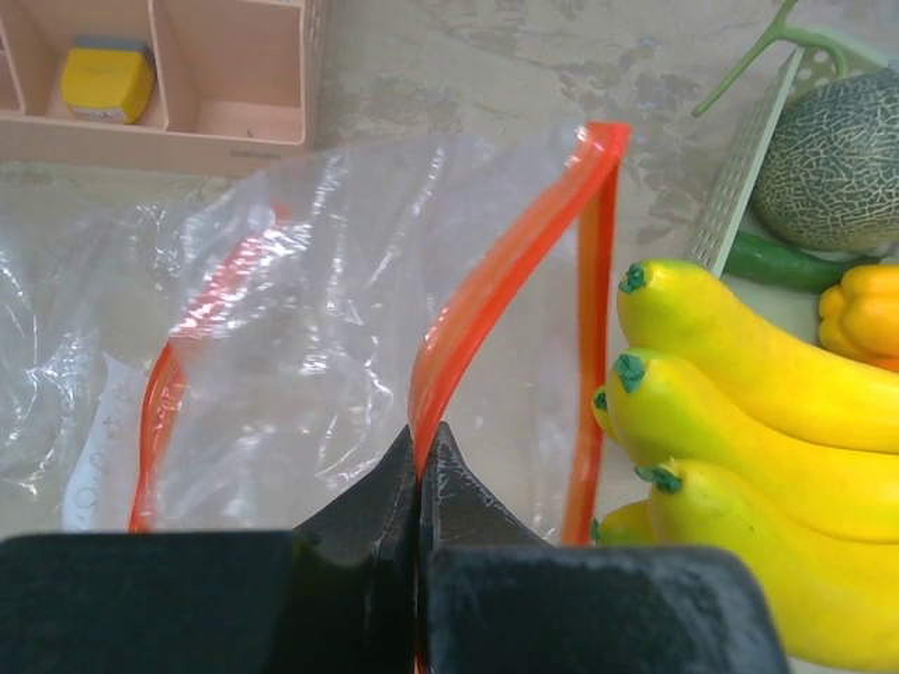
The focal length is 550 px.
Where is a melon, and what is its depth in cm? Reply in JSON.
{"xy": [825, 195], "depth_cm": 34.0}
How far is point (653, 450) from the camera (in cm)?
13.7
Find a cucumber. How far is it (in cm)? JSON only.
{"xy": [769, 263], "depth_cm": 38.3}
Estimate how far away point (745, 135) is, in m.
0.41
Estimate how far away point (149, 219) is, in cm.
35.3
